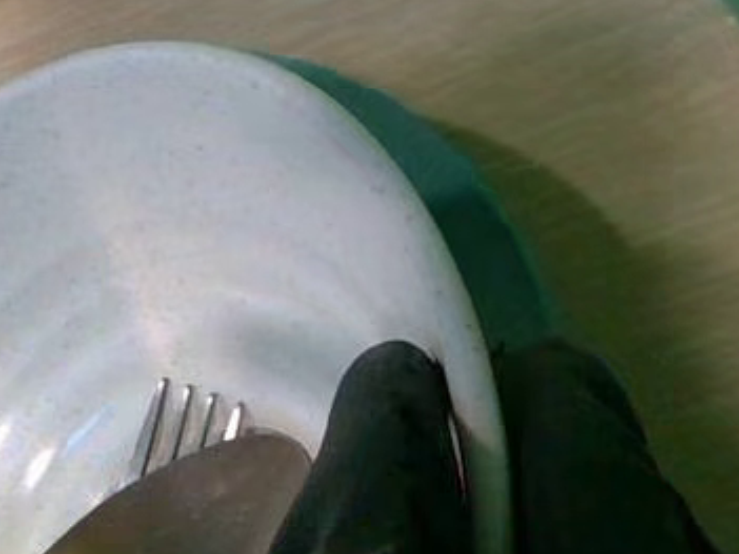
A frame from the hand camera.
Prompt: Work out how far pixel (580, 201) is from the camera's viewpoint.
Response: It's 18.8 cm away.

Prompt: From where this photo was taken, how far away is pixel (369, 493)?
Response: Roughly 6.8 cm from the viewpoint.

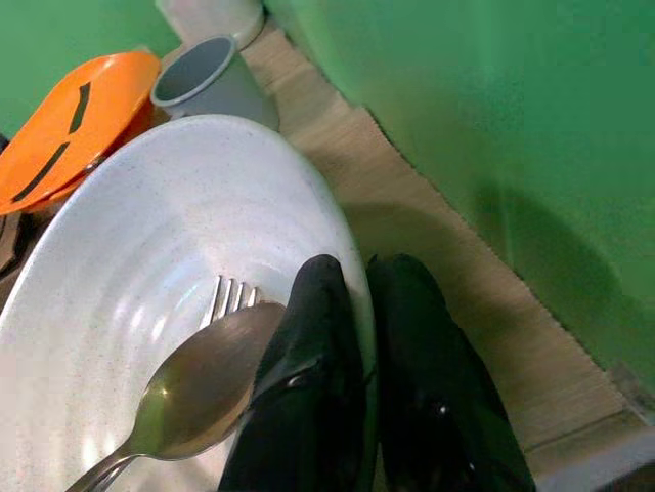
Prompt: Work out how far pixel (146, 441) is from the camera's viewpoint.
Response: It's 13.9 cm away.

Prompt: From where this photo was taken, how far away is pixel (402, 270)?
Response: Roughly 8.2 cm from the viewpoint.

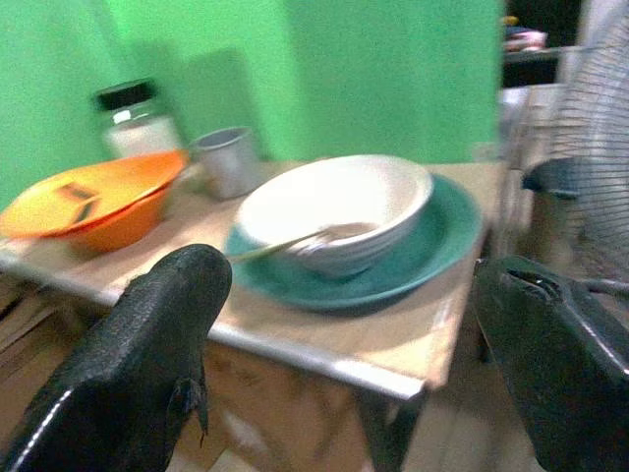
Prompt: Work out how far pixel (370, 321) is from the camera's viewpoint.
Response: It's 30.6 cm away.

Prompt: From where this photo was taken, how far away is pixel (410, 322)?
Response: Roughly 29.8 cm from the viewpoint.

